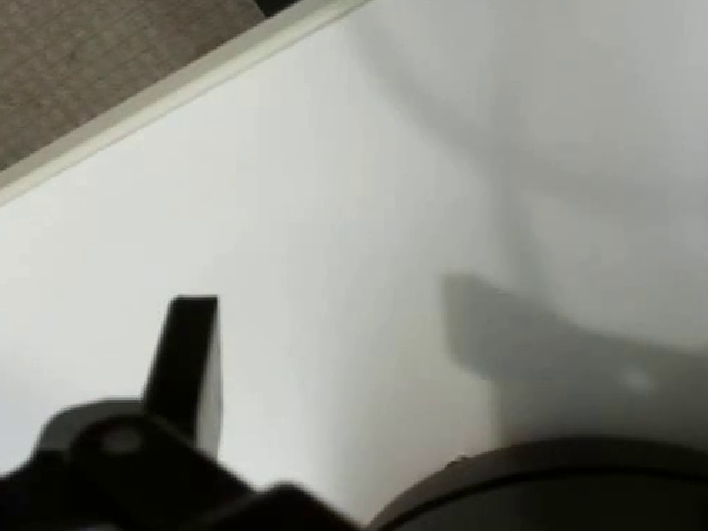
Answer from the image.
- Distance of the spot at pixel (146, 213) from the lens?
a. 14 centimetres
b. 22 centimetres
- b
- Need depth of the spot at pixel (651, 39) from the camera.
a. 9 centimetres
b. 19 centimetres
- b
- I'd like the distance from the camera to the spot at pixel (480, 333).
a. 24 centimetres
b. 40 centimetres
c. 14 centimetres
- a
